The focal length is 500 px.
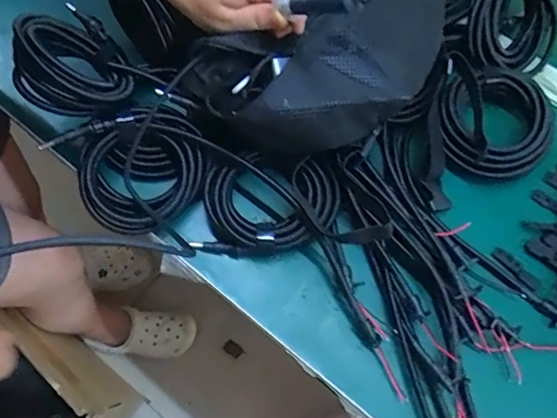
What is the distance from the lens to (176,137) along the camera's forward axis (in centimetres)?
48.3

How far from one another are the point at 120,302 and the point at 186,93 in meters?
0.724

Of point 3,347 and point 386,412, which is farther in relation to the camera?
point 3,347

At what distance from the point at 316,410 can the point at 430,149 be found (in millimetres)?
732

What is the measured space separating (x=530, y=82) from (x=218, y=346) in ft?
2.791

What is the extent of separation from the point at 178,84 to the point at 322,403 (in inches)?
32.65

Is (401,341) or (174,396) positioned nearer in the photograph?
(401,341)

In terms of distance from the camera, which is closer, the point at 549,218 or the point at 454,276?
the point at 454,276

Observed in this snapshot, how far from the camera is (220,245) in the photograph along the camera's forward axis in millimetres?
484

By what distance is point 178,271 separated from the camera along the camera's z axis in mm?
483

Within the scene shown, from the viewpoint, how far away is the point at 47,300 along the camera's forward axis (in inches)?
28.36

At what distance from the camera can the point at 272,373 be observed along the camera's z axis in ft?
3.655

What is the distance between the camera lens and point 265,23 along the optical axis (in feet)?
1.351

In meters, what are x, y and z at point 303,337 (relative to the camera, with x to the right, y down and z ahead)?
(0.023, 0.121, 0.473)

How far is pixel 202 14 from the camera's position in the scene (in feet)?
1.400

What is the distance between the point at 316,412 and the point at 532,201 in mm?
716

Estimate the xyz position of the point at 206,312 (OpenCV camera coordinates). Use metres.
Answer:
(-0.171, 0.244, 1.164)

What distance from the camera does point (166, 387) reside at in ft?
3.646

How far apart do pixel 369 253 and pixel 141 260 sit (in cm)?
76.0

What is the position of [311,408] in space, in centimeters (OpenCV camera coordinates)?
(6.9, 42.8, 107.6)

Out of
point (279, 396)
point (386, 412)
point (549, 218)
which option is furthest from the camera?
point (279, 396)

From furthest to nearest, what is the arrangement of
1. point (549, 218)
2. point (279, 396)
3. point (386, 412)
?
point (279, 396)
point (549, 218)
point (386, 412)

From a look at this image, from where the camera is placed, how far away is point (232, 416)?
1.092 meters
